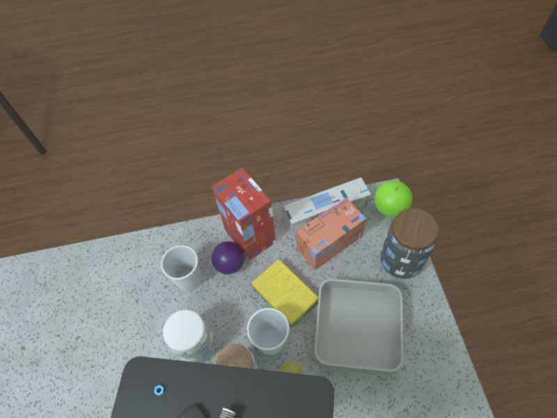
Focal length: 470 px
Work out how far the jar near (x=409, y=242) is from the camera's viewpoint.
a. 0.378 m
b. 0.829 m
b. 0.829 m
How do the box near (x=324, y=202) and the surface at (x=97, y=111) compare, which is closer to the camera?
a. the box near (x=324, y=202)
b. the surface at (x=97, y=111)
a. the box near (x=324, y=202)
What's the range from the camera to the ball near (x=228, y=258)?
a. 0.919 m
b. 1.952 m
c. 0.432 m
a. 0.919 m
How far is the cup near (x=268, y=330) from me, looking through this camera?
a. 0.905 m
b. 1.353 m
a. 0.905 m
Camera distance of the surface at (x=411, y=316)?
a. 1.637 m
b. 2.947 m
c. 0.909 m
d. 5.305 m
c. 0.909 m
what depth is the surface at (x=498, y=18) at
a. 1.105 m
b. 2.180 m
b. 2.180 m
